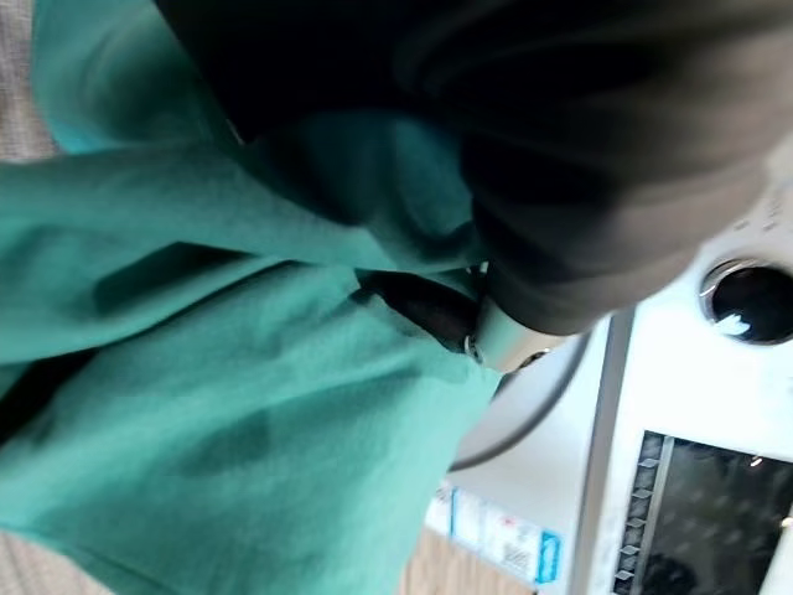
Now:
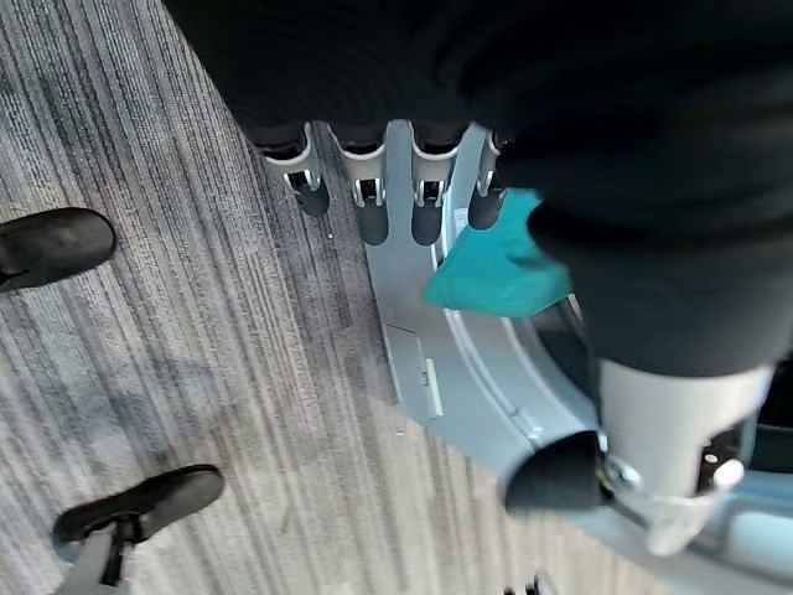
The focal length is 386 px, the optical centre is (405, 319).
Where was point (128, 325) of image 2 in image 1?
out of view
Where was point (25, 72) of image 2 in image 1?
out of view
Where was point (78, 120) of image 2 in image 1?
out of view
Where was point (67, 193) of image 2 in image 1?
out of view
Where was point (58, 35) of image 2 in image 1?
out of view
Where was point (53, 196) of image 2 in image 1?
out of view
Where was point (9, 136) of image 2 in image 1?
out of view
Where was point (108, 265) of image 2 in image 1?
out of view
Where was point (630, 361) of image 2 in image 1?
on the gripper
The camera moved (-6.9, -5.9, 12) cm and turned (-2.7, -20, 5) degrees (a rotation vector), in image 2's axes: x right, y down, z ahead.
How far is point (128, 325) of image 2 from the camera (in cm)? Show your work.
In image 1: out of view, so can't triangulate
Depth: about 44.2 cm
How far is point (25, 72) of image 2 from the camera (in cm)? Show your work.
In image 1: out of view, so can't triangulate
Depth: about 35.7 cm
